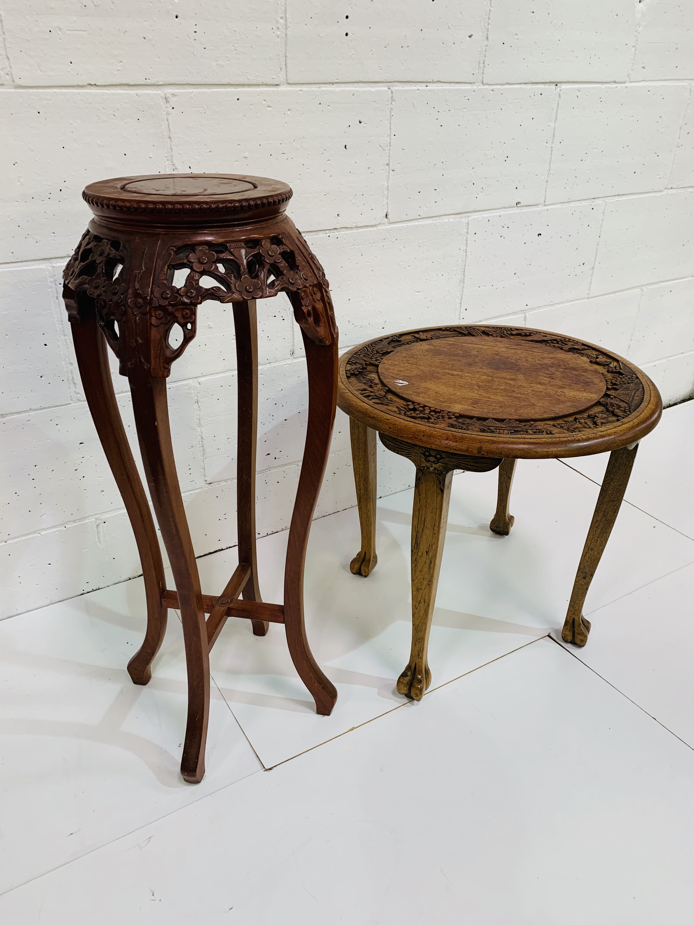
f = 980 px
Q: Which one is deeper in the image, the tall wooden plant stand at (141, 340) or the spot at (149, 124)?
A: the spot at (149, 124)
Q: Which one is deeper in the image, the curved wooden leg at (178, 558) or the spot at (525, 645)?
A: the spot at (525, 645)
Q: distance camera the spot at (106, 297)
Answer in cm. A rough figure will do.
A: 133 cm
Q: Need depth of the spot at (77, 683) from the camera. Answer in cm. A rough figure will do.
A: 181 cm
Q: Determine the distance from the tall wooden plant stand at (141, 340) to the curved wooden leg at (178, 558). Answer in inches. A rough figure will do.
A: 14 in
